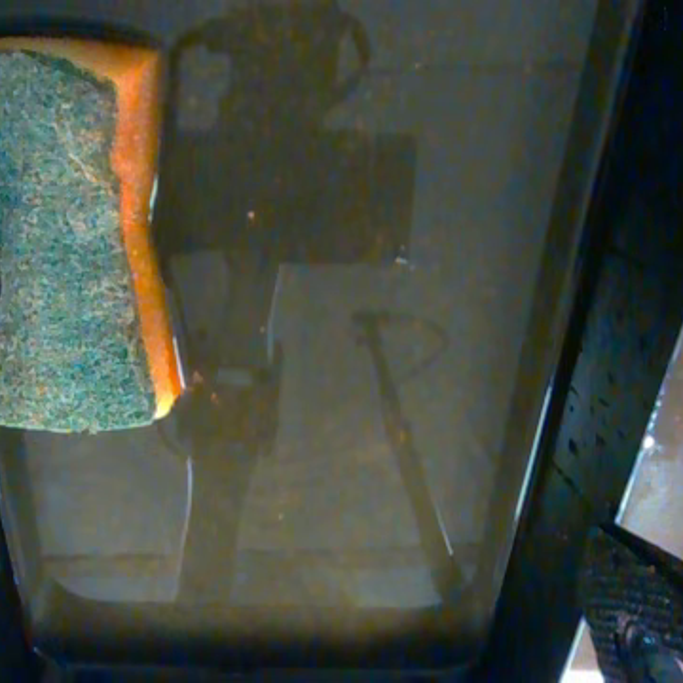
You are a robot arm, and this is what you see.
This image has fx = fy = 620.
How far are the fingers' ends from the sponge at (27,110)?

Approx. 93 mm.

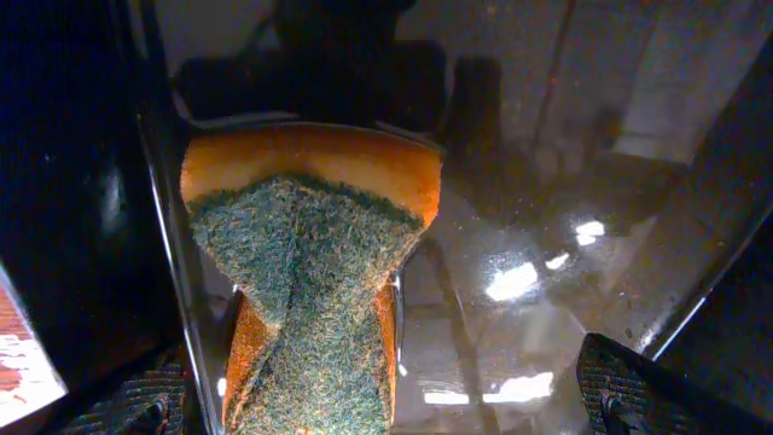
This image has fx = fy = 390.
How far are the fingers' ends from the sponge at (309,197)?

Approx. 50 mm.

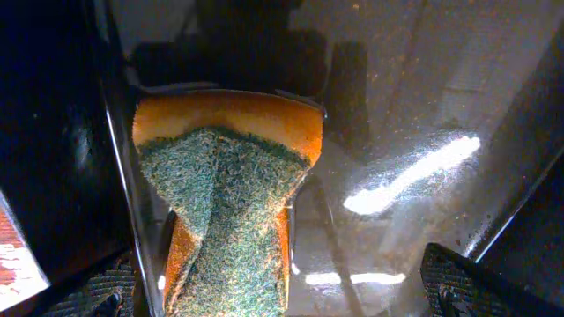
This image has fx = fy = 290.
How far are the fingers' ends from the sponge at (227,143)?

Approx. 46 mm.

